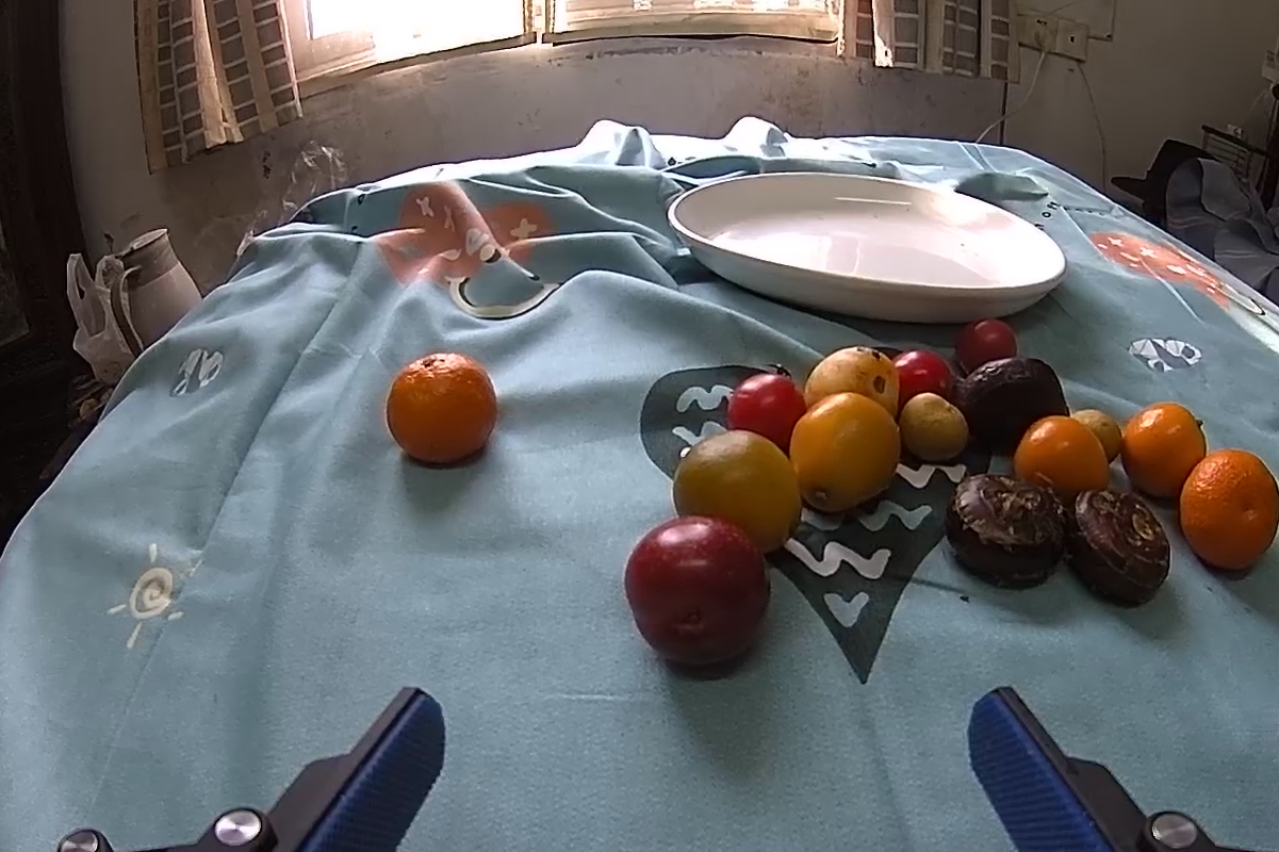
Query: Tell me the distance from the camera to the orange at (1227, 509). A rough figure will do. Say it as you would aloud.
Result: eighteen centimetres
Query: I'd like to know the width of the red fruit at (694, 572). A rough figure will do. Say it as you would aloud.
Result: four centimetres
